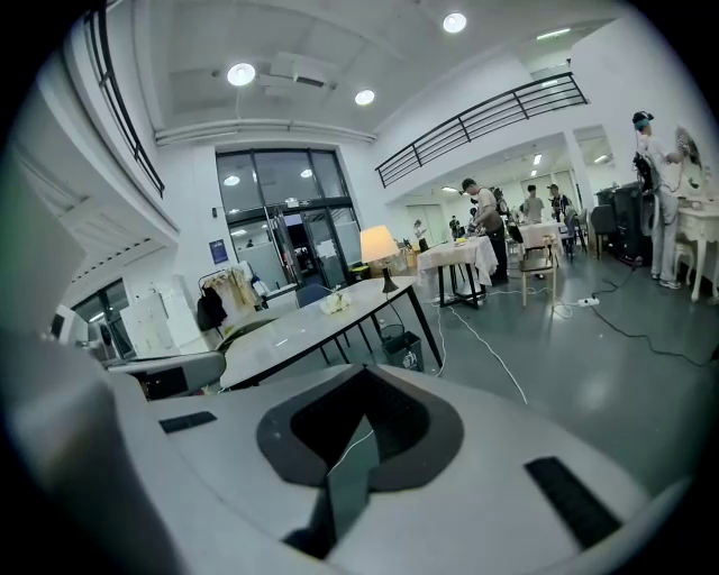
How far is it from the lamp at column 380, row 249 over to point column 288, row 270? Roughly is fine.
3.5 m
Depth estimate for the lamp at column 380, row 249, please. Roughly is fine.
0.9 m
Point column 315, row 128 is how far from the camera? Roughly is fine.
3.6 m
